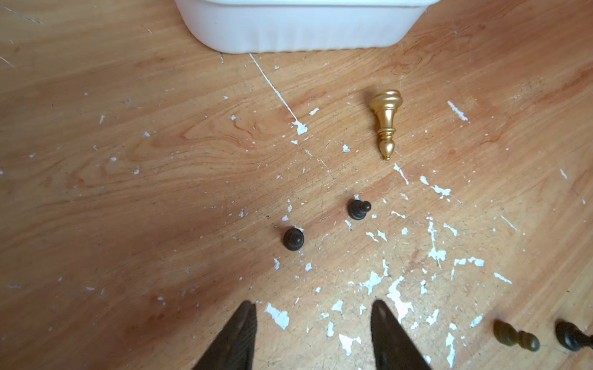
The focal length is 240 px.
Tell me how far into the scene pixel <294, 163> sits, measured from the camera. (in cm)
Around 20.2 cm.
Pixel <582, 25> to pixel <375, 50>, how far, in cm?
My estimate is 36.5 cm.
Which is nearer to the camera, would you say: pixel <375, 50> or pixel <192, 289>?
It looks like pixel <192, 289> is nearer.
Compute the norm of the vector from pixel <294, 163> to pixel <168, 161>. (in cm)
About 9.6 cm, straight-line.
